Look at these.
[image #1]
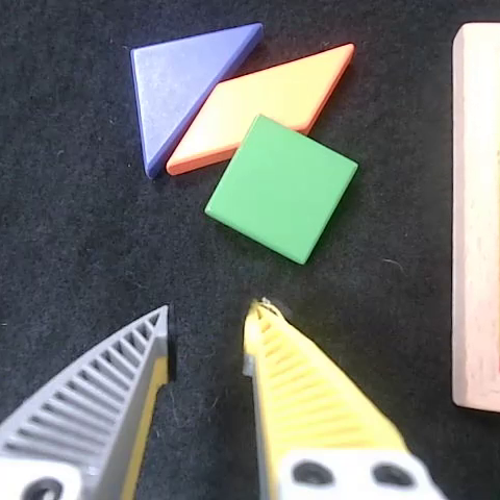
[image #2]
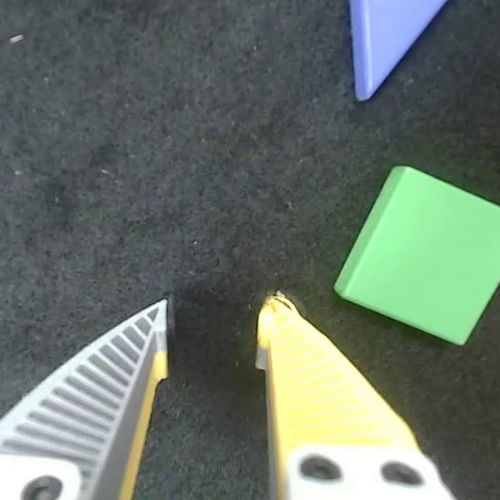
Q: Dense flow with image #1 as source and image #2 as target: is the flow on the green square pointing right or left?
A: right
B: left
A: A
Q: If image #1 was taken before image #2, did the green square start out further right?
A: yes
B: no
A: B
